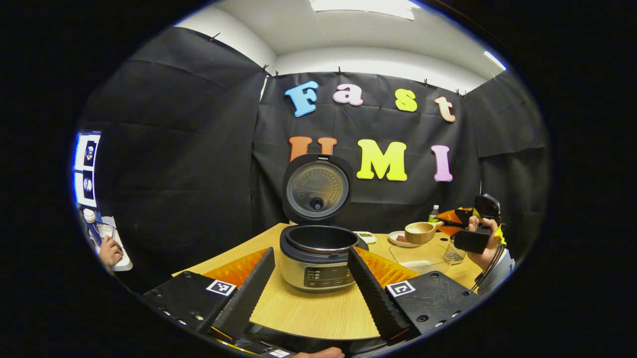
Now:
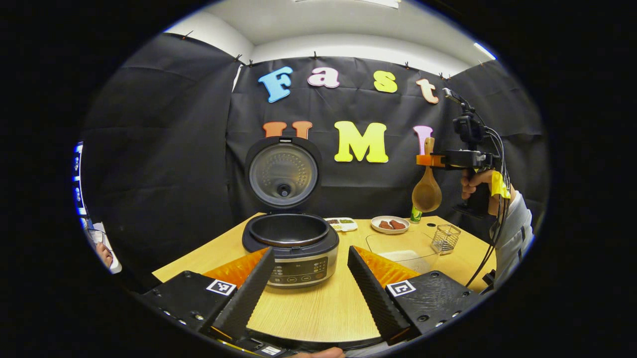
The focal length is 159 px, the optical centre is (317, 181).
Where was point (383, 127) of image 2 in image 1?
[403, 146]
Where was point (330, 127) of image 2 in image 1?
[354, 145]
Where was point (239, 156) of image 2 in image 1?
[264, 167]
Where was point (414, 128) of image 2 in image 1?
[432, 147]
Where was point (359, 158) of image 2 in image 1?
[380, 176]
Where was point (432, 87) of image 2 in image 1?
[449, 105]
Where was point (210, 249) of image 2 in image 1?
[236, 255]
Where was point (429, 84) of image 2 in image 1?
[446, 102]
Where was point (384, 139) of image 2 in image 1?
[404, 158]
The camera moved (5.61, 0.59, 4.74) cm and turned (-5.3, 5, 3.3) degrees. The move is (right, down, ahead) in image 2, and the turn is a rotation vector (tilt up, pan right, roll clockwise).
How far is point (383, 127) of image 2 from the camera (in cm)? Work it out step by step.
Match in image 1: (403, 146)
Lens distortion: too large to triangulate
Estimated depth ≈ 90.8 cm
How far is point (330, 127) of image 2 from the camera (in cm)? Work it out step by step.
Match in image 1: (354, 145)
Lens distortion: too large to triangulate
Estimated depth ≈ 94.1 cm
